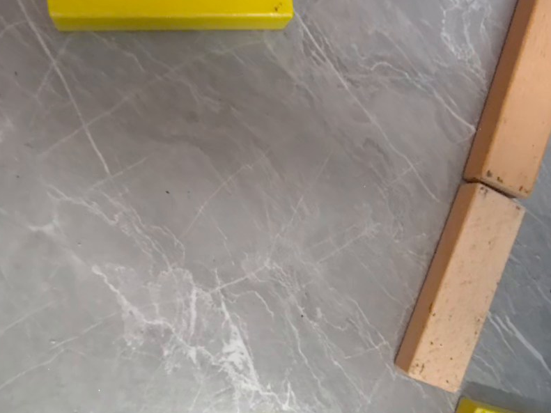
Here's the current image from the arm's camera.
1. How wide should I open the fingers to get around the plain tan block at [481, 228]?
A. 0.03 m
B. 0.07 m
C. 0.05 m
A. 0.03 m
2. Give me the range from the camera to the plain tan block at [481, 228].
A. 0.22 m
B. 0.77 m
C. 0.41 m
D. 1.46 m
A. 0.22 m
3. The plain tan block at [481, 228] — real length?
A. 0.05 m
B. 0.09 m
B. 0.09 m
